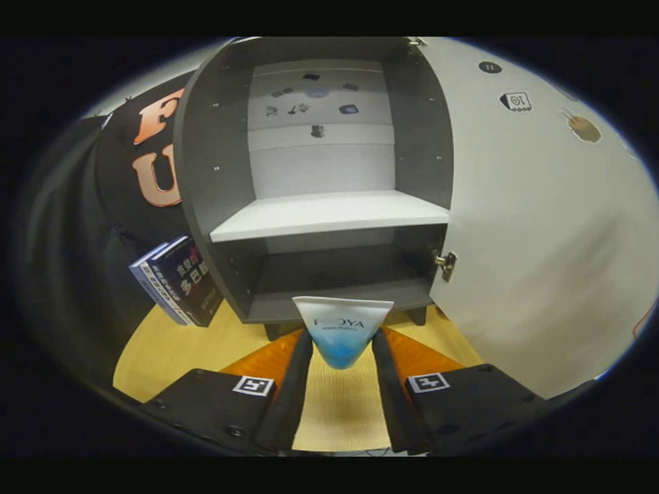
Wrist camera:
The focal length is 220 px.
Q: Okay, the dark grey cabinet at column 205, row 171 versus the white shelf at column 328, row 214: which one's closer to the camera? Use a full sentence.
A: Between the dark grey cabinet at column 205, row 171 and the white shelf at column 328, row 214, the lens is nearest to the dark grey cabinet.
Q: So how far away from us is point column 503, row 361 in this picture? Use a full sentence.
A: The range from the camera to point column 503, row 361 is 205 millimetres.
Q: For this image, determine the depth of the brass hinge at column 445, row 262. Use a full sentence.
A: The photo places the brass hinge at column 445, row 262 at a depth of 358 millimetres.
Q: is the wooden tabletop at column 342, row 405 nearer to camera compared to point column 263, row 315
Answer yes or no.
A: Yes.
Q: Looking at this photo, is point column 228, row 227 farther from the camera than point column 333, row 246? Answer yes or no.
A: No.
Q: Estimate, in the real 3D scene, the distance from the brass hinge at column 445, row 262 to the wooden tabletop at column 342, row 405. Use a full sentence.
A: The vector from the brass hinge at column 445, row 262 to the wooden tabletop at column 342, row 405 has a length of 345 millimetres.
